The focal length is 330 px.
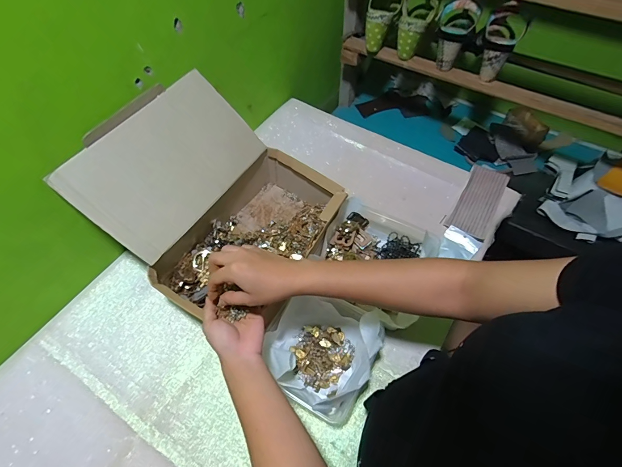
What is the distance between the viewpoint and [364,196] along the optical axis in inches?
28.92

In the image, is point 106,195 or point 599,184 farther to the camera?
point 599,184

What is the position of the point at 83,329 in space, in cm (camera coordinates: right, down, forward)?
(-40.4, 17.0, 58.3)

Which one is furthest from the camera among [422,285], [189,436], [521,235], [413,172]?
[521,235]

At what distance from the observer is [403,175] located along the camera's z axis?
0.764 meters

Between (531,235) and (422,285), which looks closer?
(422,285)

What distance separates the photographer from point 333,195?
2.058ft

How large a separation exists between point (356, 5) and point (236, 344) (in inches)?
35.47

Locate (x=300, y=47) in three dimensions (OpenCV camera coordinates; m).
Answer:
(-0.030, -0.514, 0.909)

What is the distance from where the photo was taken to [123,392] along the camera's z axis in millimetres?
528

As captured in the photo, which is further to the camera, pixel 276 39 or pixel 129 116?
pixel 276 39

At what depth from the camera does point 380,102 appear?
117.2cm

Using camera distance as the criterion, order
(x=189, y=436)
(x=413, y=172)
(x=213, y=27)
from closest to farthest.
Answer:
1. (x=189, y=436)
2. (x=213, y=27)
3. (x=413, y=172)

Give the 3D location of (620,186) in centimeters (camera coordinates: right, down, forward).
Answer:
(77.0, -11.7, 81.5)

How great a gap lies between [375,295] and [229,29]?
1.920 feet

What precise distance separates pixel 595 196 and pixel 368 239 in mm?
628

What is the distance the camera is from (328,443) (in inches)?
19.27

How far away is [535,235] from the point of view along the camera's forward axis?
0.832 m

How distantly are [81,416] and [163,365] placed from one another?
13.4 cm

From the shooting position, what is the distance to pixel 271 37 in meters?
0.762

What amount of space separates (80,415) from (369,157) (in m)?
0.741

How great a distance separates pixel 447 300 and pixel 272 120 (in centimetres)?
65.4

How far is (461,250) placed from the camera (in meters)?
0.655
